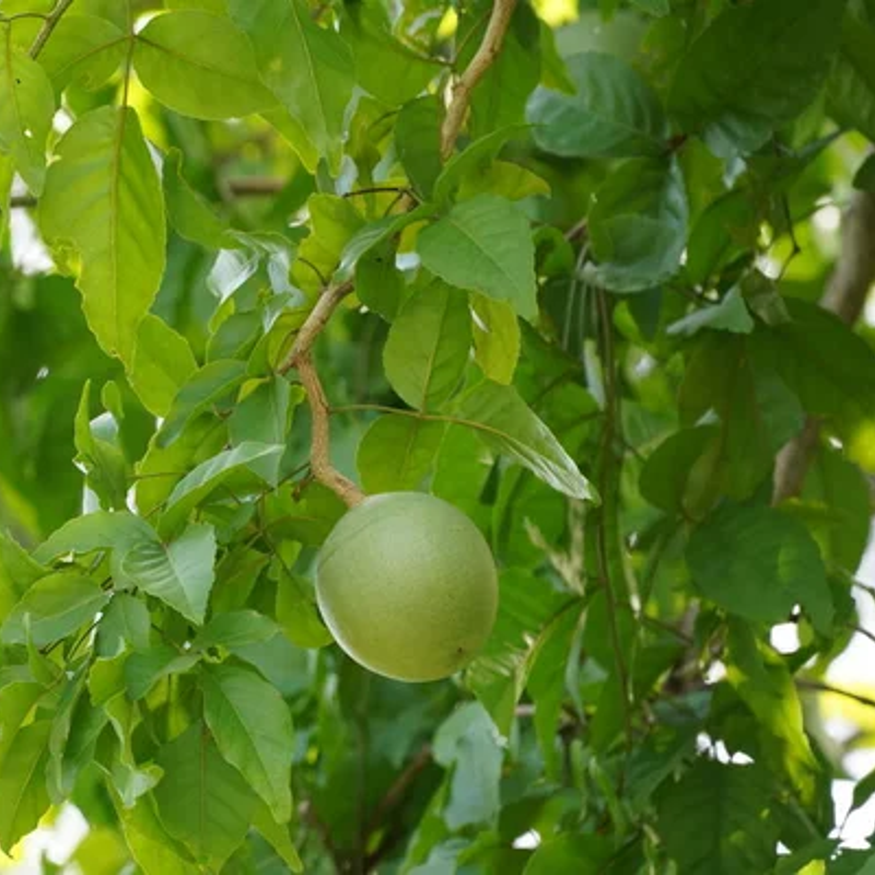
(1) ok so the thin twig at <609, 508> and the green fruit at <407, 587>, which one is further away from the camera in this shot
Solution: thin twig
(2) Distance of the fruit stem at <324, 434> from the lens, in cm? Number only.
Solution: 111.2
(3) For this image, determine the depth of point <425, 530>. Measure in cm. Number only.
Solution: 108.9
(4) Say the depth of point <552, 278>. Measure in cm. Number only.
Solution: 148.0
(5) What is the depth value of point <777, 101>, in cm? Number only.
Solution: 136.4
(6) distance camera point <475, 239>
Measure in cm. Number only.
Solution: 110.1
